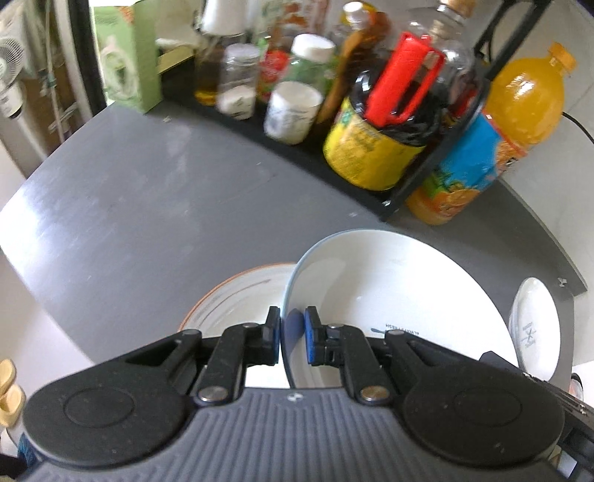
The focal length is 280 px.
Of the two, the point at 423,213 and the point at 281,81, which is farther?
the point at 423,213

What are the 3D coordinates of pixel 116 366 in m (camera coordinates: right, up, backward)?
(-0.050, -0.033, -0.061)

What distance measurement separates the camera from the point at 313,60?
23.0 cm

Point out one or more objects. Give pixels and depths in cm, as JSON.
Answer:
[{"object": "grey table", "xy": [130, 207], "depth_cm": 25.1}]

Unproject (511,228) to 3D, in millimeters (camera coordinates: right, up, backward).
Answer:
(410, 39, -402)

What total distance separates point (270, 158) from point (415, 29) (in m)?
0.218

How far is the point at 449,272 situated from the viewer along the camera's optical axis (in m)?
0.195

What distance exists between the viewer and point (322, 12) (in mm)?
212

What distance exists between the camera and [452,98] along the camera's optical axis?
19.8 centimetres

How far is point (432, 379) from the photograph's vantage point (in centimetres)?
6.0

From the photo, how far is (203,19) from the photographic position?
22.3 cm

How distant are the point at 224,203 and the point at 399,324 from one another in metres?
0.204

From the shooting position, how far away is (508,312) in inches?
12.58

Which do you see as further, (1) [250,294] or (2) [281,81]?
(2) [281,81]

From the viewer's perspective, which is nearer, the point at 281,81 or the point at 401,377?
the point at 401,377

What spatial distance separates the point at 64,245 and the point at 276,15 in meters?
0.340

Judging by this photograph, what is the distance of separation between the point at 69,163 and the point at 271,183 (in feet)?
0.870

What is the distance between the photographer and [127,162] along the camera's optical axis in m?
0.271
